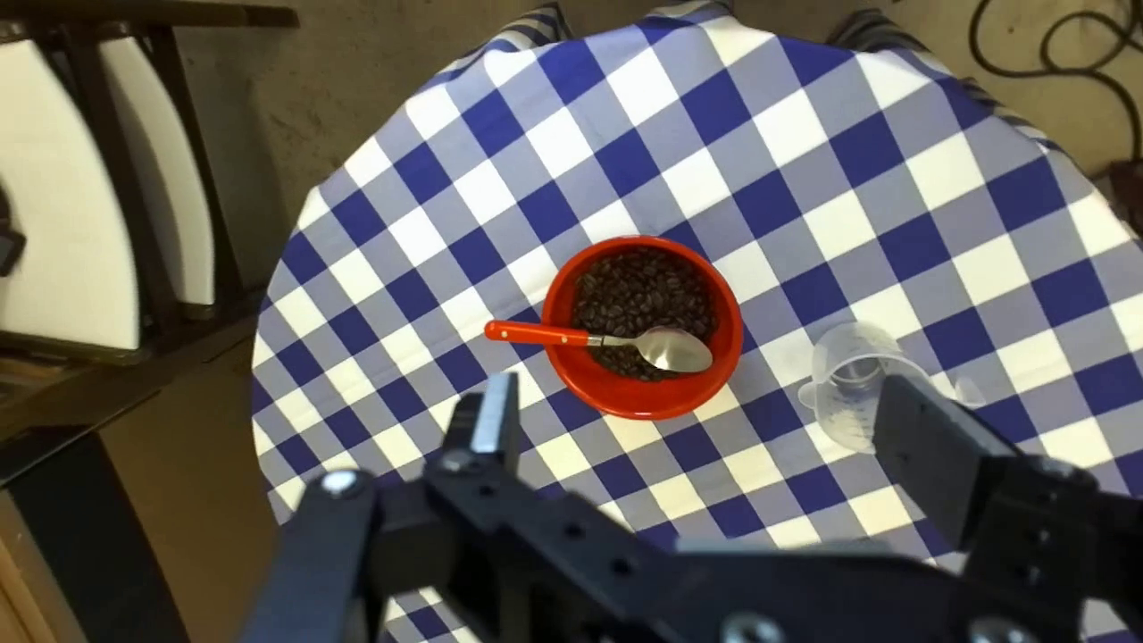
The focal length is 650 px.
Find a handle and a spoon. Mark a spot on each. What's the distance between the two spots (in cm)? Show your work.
Handle: pixel (502, 331), depth ≈ 54.9 cm
Spoon: pixel (672, 349), depth ≈ 56.7 cm
Gap across the image ≈ 14.7 cm
Depth gap = 56.7 - 54.9 = 1.8 cm
Distance = √(gap across the image² + depth gap²) = √(14.7² + 1.8²) = 14.8 cm
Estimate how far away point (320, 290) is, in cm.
66.3
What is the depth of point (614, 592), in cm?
8.0
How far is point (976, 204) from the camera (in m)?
0.498
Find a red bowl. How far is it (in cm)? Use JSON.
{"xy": [629, 398], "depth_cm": 60.4}
